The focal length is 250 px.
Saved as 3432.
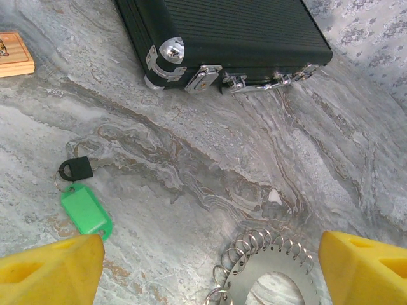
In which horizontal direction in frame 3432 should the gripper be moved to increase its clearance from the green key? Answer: right
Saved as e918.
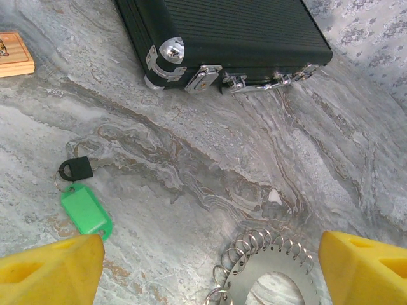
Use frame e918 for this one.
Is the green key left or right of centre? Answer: left
